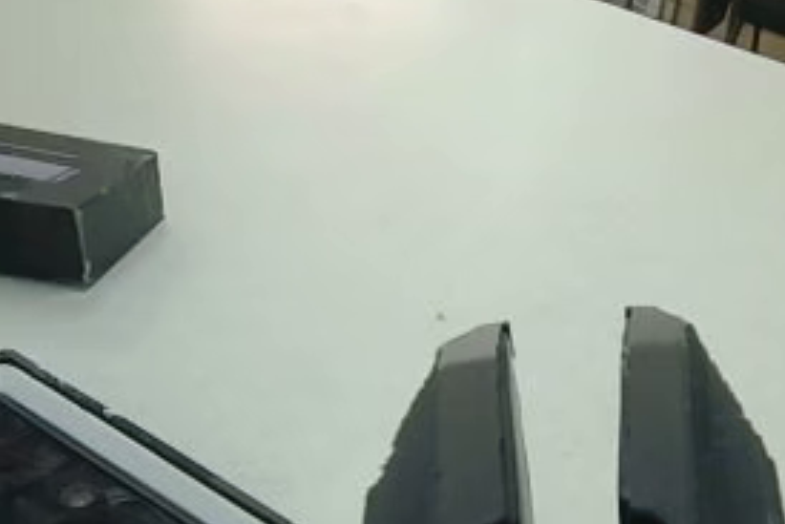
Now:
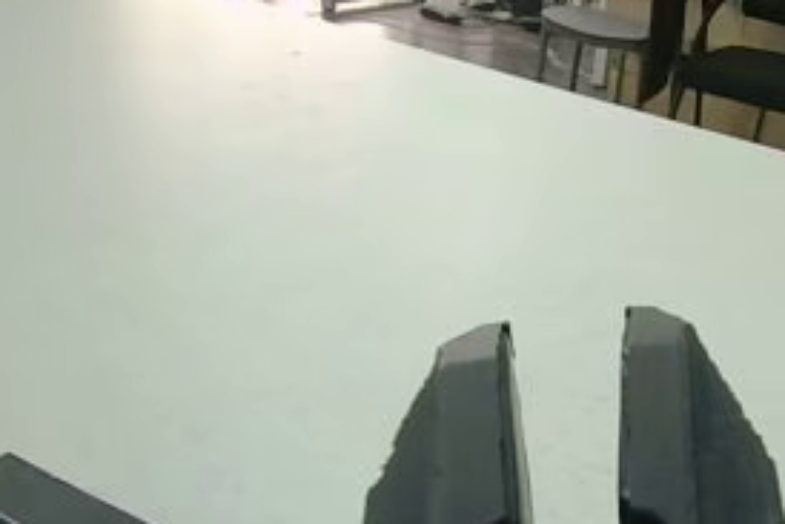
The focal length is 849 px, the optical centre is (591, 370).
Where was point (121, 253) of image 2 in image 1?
[153, 144]
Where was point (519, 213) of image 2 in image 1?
[564, 132]
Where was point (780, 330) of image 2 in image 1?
out of view
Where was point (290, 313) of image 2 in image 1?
[321, 217]
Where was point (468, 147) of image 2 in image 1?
[515, 62]
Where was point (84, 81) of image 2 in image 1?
out of view
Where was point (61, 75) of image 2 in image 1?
out of view
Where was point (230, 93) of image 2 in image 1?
out of view
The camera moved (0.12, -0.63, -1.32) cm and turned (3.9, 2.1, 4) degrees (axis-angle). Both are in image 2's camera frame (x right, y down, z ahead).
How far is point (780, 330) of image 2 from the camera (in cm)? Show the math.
Same point in image 1: out of view, so can't triangulate
Depth ≈ 40.1 cm
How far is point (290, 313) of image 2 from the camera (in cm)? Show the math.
Same point in image 1: (321, 217)
Lens distortion: small
With the camera's turn undone = (321, 217) rotated by (-3.9, -2.1, -4) degrees = (281, 295)
Disparity in y = 295 − 313 = -18 px
Pixels from centre = 295 − 370 = -75 px
Depth = (focal length × move down − pixels from centre × move ahead) ÷ disparity = (849 × (-0.63) − (-75) × (-1.32)) ÷ (-18) = (-534.87 − 99) ÷ (-18) = -633.87 ÷ (-18) = 35.2 cm
